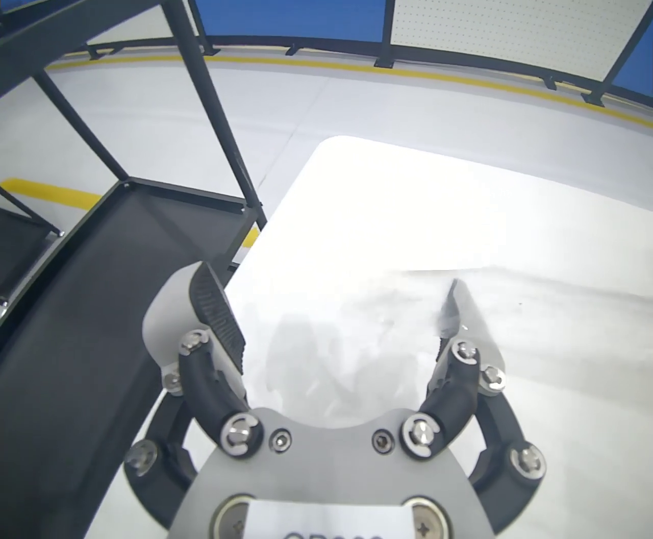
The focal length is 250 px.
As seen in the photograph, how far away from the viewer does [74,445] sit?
1.044ft

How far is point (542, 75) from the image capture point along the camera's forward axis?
151.3 centimetres

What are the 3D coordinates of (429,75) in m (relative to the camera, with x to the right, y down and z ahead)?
(0.670, -1.357, 1.634)

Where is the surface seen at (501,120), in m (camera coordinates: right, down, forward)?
(0.992, -0.882, 1.374)

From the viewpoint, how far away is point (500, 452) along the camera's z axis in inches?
2.62

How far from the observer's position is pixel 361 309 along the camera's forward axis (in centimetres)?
18.6

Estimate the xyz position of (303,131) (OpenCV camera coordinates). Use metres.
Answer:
(-0.165, -0.781, 1.360)

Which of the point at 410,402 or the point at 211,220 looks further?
the point at 211,220

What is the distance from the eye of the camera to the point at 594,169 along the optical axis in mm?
1179

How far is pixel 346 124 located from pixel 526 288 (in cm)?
146.4

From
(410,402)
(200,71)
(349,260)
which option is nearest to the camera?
(410,402)

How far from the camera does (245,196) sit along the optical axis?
48.1 cm

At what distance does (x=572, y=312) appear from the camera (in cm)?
17.4

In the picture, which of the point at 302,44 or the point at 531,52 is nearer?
the point at 531,52

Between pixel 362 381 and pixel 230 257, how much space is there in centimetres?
38.8

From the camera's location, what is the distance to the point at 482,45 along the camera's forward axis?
1492 mm

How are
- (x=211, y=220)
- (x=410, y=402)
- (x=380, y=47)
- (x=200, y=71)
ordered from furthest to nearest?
(x=380, y=47) > (x=211, y=220) > (x=200, y=71) > (x=410, y=402)

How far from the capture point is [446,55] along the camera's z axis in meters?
1.61

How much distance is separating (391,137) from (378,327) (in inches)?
55.10

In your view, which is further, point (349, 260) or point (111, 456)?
point (111, 456)

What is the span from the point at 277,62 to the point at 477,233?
2272 mm

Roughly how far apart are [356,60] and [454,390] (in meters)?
2.32

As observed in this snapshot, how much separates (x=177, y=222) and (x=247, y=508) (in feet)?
1.92
